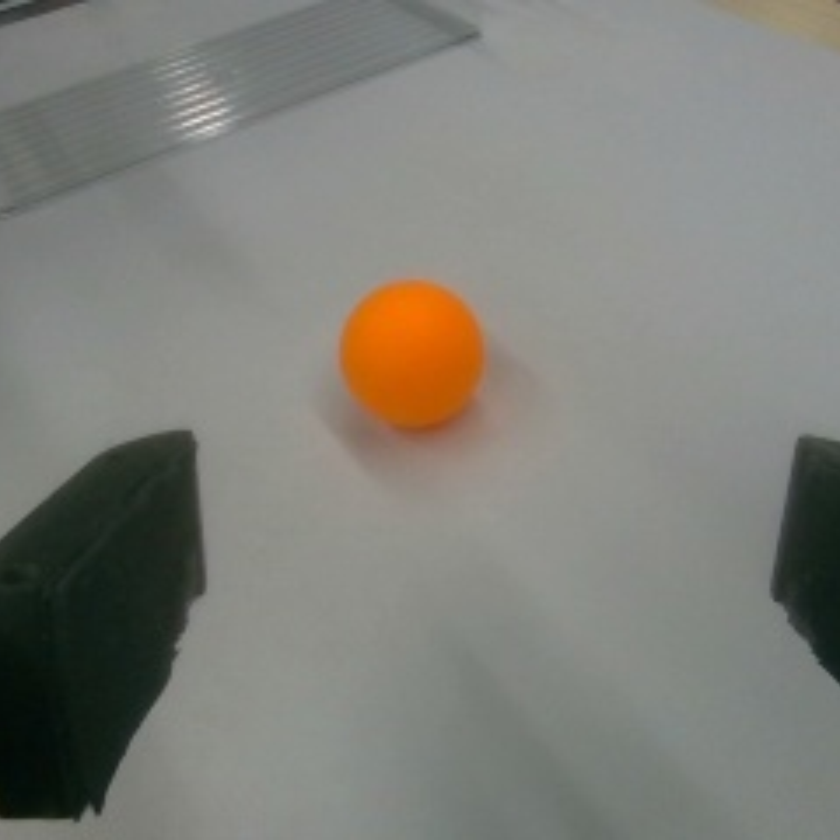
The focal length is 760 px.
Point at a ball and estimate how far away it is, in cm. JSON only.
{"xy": [411, 351], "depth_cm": 19.7}
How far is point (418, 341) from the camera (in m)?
0.20
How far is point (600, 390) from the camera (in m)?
0.23
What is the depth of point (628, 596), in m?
0.18
